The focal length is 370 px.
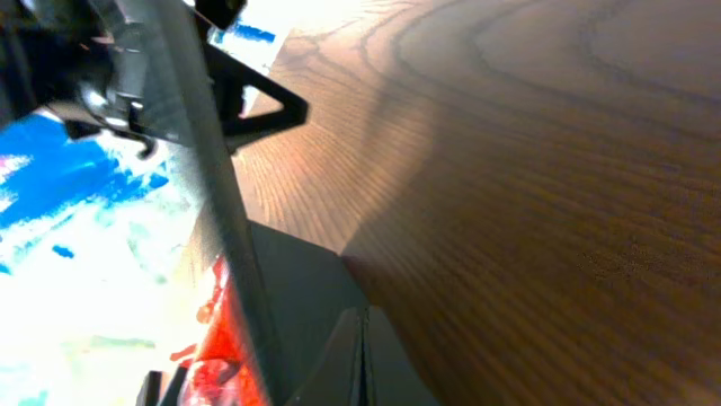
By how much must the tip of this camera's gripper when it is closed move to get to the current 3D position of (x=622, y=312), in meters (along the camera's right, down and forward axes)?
(0.093, 0.004, 0.032)

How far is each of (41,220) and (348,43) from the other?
1.085 m

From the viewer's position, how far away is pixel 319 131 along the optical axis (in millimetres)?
440

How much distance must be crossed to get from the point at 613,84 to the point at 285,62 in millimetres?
686

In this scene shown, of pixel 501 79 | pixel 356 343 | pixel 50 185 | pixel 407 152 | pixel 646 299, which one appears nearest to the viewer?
pixel 356 343

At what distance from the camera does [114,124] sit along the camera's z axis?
0.747 ft

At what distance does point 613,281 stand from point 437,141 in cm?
14.0

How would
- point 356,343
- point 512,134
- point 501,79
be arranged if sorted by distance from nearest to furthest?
1. point 356,343
2. point 512,134
3. point 501,79

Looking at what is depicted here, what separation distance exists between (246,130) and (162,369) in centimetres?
62.6

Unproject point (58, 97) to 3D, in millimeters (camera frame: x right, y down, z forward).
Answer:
(-206, -71, 249)

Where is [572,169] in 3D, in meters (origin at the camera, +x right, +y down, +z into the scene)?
(0.096, -0.014, 0.161)

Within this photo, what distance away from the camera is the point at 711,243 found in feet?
0.376

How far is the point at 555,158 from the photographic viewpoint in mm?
170

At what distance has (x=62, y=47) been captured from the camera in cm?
24.6

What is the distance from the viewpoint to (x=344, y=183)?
13.28 inches

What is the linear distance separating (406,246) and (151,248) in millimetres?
1162

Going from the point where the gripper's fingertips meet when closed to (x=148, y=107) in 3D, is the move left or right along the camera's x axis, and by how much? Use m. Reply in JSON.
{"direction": "left", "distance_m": 0.131}

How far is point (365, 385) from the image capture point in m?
0.062

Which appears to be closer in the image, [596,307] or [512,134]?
[596,307]

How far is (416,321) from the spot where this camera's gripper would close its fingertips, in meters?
0.119

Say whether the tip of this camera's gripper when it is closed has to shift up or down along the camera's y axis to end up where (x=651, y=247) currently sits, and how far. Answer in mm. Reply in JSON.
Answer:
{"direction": "up", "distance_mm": 19}

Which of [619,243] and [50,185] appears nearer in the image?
[619,243]

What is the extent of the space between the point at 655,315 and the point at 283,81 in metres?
0.687

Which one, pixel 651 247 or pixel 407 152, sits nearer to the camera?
pixel 651 247

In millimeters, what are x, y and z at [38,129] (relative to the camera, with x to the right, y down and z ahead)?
(-866, -196, 985)

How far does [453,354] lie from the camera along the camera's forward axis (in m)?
0.177

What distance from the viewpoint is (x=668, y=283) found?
0.393 feet
